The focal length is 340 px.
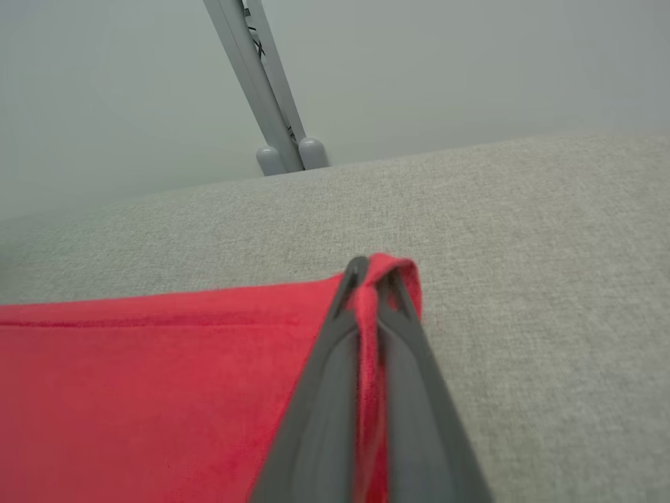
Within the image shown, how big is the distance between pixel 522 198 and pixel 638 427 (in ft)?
0.416

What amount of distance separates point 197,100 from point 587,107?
563mm

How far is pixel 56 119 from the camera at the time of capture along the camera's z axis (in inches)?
22.00

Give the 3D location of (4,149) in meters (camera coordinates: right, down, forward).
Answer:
(-0.557, -0.173, 0.612)

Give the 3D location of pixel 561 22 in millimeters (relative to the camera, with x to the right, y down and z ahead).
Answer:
(276, -282, 377)

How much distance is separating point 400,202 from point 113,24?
0.482 m

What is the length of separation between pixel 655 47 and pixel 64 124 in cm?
85.3

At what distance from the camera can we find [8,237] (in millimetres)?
315

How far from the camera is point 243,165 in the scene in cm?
58.9

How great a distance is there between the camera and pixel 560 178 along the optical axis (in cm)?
19.4

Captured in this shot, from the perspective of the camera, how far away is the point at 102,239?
262 millimetres

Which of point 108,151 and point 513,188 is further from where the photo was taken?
point 108,151

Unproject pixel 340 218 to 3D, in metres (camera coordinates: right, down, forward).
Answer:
(0.004, -0.021, 0.211)

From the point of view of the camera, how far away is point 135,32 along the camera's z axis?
0.458 m

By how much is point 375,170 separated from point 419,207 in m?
0.067

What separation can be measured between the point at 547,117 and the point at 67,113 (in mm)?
723

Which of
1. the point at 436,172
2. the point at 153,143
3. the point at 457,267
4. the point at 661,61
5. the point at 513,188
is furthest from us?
the point at 153,143

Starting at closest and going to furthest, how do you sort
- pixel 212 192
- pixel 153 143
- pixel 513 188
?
pixel 513 188 < pixel 212 192 < pixel 153 143

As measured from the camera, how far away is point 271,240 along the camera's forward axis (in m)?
0.210

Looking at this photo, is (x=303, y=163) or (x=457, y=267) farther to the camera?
(x=303, y=163)

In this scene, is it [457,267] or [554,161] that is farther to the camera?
[554,161]

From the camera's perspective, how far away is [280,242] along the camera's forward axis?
0.679 ft

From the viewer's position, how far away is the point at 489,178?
20.9cm
